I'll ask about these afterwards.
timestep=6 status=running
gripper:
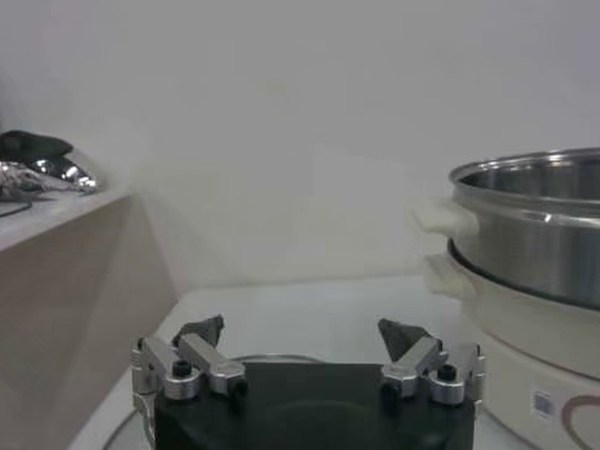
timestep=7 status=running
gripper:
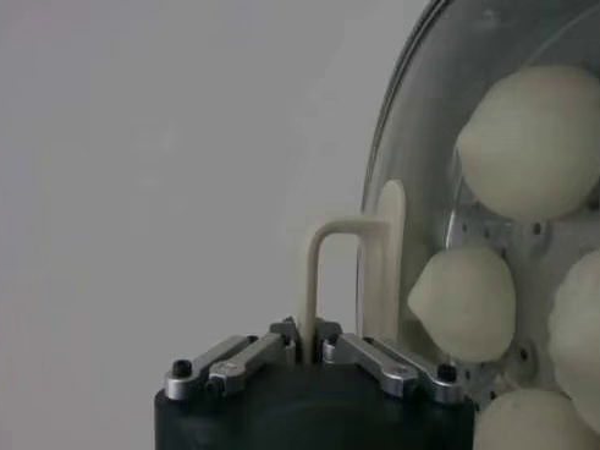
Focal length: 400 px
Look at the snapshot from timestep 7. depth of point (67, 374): 51.6 cm
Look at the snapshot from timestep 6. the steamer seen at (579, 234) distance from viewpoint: 26.4 cm
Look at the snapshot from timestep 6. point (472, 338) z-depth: 38.5 cm
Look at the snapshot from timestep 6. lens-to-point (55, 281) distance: 78.5 cm
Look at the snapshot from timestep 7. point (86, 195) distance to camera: 51.1 cm
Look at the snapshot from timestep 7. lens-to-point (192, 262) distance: 52.2 cm
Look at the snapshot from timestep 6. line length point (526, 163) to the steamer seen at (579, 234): 22.7 cm
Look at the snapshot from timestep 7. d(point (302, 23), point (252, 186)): 20.5 cm
